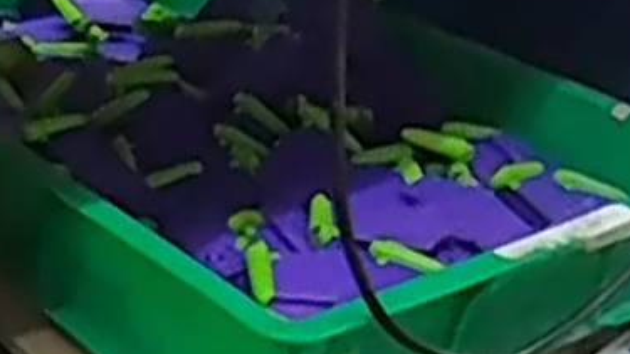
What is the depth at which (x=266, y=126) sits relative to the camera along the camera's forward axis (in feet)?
2.61

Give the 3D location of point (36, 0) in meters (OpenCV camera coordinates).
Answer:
(-0.211, -0.134, 0.996)

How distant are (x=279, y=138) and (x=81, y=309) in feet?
0.65

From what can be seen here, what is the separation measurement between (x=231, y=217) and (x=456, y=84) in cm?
20.1

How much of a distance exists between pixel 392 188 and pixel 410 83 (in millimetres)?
110

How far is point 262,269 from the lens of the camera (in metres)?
0.68

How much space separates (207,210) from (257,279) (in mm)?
61

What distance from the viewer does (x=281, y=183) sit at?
742 millimetres

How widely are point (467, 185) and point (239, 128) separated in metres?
0.14

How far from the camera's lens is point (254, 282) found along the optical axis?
67.3cm

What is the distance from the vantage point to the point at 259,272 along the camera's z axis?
675mm

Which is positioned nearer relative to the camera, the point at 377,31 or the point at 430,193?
the point at 430,193

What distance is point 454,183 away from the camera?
0.76 metres

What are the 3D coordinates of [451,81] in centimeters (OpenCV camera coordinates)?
(8.4, -6.0, 84.2)

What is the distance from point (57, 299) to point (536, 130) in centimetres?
33.5

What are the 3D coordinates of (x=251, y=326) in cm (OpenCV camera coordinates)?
(-2.5, 6.0, 53.2)

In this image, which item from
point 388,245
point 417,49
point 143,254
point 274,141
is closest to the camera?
point 143,254

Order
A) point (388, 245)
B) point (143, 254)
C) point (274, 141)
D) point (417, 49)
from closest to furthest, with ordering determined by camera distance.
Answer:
point (143, 254) < point (388, 245) < point (274, 141) < point (417, 49)

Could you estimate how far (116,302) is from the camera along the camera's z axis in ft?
1.99

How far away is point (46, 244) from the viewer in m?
0.63

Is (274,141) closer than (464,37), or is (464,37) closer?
(274,141)

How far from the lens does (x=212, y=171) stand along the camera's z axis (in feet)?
2.44

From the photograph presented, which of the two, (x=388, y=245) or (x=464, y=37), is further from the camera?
(x=464, y=37)
